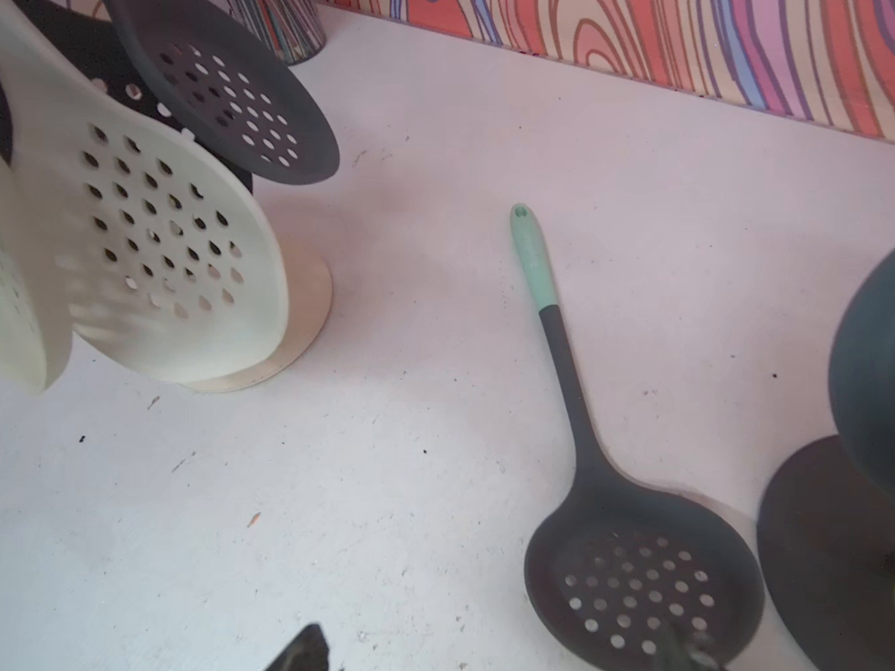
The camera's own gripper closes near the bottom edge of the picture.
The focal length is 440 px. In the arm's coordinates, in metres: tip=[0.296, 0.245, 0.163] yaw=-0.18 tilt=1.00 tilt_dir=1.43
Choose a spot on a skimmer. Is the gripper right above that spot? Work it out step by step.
Skimmer: pixel (569, 385)
Going straight down, the gripper lands at: (507, 666)
Offset right in the picture ~ 0.042 m
Offset up in the picture ~ 0.150 m
Picture right, in the arm's axes = (cos(yaw), sin(yaw)) = (cos(-0.18), sin(-0.18)) = (0.984, -0.179)
Picture up, in the arm's axes = (-sin(yaw), cos(yaw)) = (0.179, 0.984)
Move = offset right * picture right + offset up * picture up = 0.042 * (0.984, -0.179) + 0.150 * (0.179, 0.984) = (0.068, 0.140) m
Target = tip + move = (0.296, 0.245) + (0.068, 0.140) = (0.364, 0.385) m
Distance to move = sqrt(0.068**2 + 0.140**2) = 0.156 m
Lined up (within 0.02 m)? 0.156 >= 0.02, so no
